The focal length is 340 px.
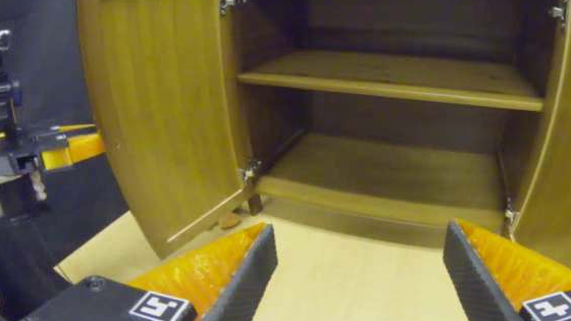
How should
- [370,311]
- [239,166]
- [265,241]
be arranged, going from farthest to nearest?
[239,166] → [370,311] → [265,241]

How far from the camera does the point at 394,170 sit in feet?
2.451

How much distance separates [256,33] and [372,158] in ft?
1.484

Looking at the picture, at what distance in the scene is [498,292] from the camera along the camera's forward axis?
82mm

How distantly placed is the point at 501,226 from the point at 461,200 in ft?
0.382

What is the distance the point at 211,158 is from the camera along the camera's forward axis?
0.603m

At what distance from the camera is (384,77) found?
0.515 m

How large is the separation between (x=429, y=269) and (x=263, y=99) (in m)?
0.531

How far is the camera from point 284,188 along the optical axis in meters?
0.726

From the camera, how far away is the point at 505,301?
0.252 ft

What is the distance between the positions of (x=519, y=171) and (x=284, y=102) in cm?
56.1

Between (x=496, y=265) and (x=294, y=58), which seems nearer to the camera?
(x=496, y=265)

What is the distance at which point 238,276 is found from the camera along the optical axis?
0.377 feet

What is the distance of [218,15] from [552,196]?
610 millimetres

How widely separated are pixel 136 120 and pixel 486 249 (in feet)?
1.497

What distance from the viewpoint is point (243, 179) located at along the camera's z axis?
70.3cm

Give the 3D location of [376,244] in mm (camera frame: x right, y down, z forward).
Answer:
(184, 209, 660)

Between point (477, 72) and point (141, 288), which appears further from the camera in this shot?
point (477, 72)

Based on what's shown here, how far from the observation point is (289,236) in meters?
0.721

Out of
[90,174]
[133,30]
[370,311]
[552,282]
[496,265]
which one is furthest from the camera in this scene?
[90,174]

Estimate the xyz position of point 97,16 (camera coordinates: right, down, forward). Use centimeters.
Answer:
(-25.4, -18.4, 32.7)

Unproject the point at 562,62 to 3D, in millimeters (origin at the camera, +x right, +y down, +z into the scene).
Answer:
(353, -130, 288)

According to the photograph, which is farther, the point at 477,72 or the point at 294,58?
the point at 294,58
